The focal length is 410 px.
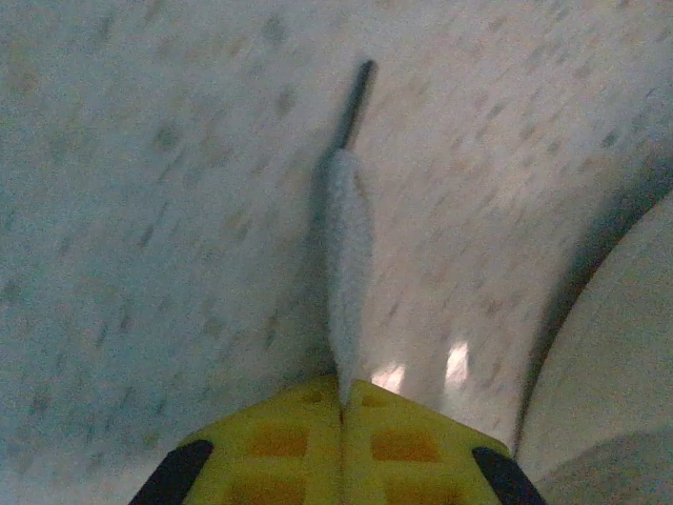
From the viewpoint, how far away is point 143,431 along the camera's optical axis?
0.085m

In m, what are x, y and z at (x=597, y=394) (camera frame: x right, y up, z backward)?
(0.060, -0.033, -0.094)

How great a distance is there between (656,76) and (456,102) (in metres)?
0.051

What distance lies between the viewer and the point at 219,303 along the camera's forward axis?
8.2 centimetres

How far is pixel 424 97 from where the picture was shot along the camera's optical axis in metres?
0.082

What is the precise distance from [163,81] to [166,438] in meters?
0.071

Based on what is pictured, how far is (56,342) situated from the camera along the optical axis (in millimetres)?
77

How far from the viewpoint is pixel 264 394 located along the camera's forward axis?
90 millimetres

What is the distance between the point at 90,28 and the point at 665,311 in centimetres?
12.0

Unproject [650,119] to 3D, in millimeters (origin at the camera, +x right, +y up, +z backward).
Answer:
(74, 31, -96)

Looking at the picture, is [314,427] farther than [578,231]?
No

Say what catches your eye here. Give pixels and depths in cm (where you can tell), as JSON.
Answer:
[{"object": "bench", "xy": [126, 210], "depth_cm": 7.4}, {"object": "lace", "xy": [347, 253]}]

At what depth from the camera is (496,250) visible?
3.73 inches

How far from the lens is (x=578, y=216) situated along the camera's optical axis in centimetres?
9.8

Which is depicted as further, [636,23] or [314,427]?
[636,23]

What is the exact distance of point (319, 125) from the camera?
0.078m
